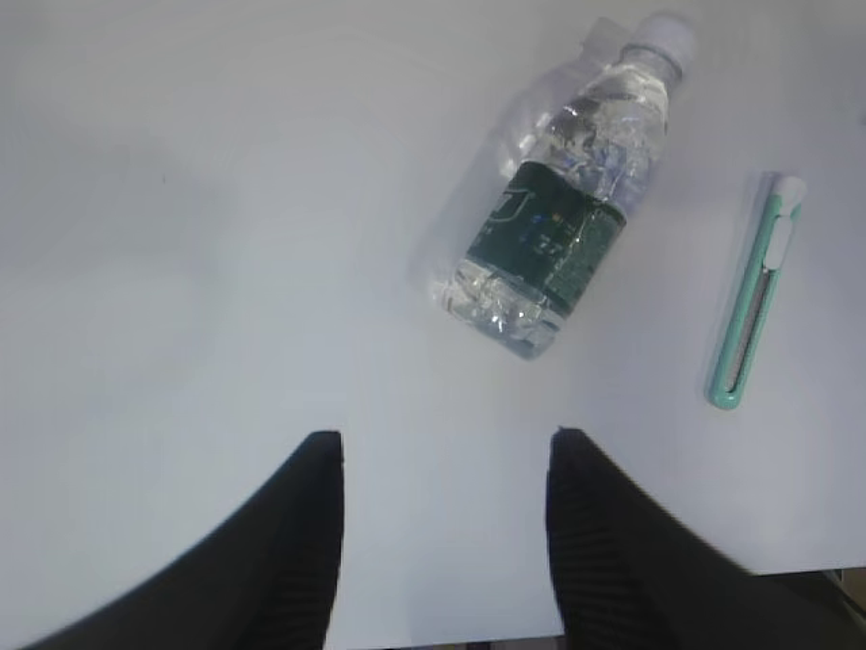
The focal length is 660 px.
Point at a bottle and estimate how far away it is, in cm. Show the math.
Pixel: (531, 263)
Endpoints: (534, 146), (633, 208)
Apparent size = √((633 - 534)² + (208 - 146)²) = 117 px
Physical size ≈ 5.6 cm
Depth = focal length × physical size / apparent size = 660 × 5.6 / 117 = 31.6 cm
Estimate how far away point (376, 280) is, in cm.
36.3
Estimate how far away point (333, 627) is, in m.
0.362
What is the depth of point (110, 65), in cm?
36.5
